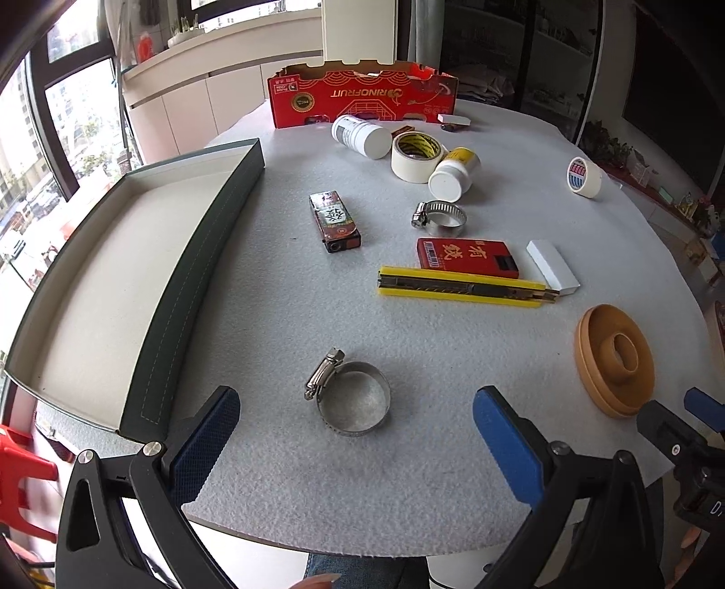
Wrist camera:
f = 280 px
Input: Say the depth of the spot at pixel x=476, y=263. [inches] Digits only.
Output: 6.6
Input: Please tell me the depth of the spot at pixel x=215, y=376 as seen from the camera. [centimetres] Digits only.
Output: 13.5
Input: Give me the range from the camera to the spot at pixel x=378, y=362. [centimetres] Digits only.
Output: 14.1
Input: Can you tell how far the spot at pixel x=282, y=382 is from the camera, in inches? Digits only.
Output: 5.3
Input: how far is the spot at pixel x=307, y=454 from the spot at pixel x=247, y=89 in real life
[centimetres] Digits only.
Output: 138.1
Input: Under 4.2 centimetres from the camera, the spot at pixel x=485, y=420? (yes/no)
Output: no
